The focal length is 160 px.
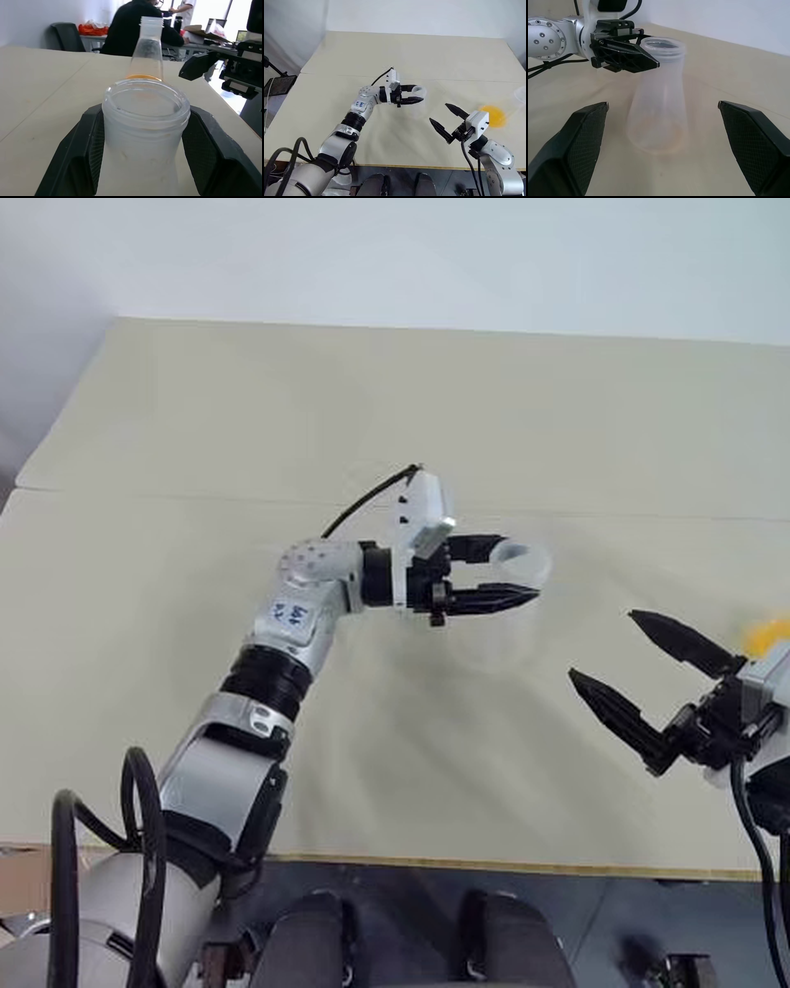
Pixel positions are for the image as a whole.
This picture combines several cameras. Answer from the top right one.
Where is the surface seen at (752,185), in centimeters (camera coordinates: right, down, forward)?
(4.1, 3.8, 6.8)

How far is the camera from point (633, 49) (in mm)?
149

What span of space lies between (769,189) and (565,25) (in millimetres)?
261

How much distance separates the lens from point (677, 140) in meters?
0.226

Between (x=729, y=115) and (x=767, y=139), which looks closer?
(x=767, y=139)

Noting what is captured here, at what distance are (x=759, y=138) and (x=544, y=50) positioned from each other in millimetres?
253

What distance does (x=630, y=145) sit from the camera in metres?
0.222

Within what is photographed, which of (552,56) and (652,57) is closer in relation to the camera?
(652,57)

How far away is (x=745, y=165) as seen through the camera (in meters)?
0.073

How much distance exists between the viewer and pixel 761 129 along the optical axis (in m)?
0.065

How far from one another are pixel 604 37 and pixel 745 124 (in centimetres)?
16.8

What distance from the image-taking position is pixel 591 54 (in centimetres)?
20.0

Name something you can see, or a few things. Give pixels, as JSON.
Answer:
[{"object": "bottle", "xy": [660, 96]}]

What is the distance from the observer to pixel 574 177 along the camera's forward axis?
60 mm

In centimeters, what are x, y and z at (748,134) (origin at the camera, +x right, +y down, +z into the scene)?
(4.0, 1.7, 7.1)

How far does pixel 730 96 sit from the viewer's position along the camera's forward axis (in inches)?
12.72

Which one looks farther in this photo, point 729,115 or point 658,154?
point 658,154

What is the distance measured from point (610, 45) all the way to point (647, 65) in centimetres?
5.1
